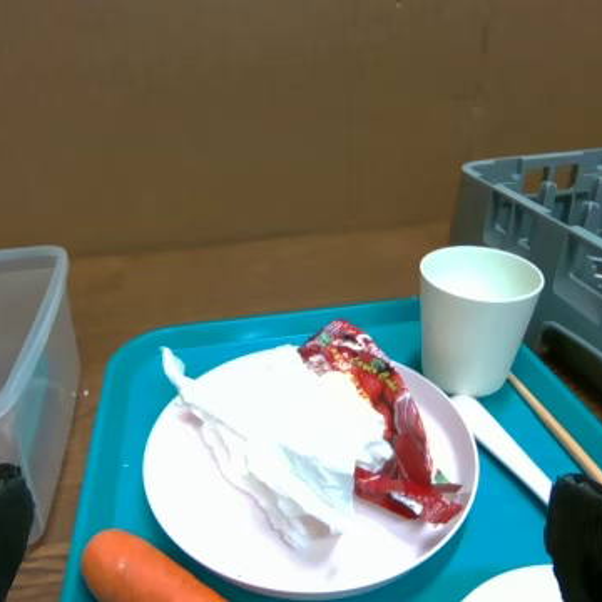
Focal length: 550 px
fingertip centering move for the white plate at (209,515) (cm; use signs: + is right and up)	[-4.2, -15.6]
hand lateral shift for the teal tray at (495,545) (cm; positive means right)	10.4
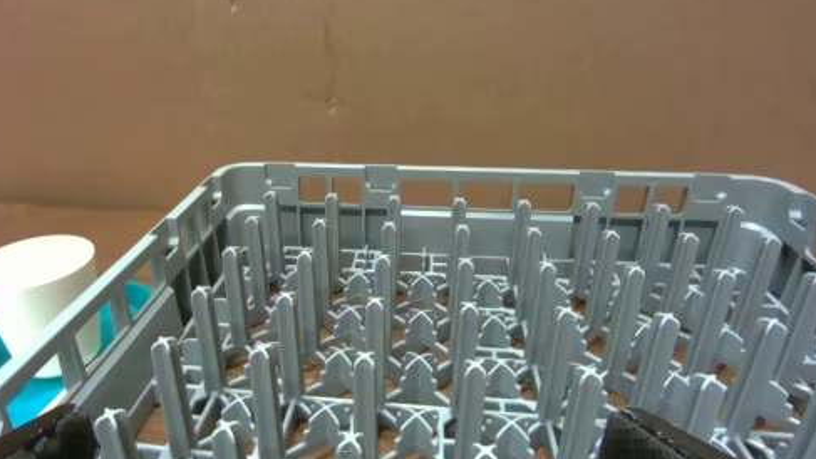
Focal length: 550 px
hand lateral shift for the cup at (29,277) (cm; positive means right)	-21.4
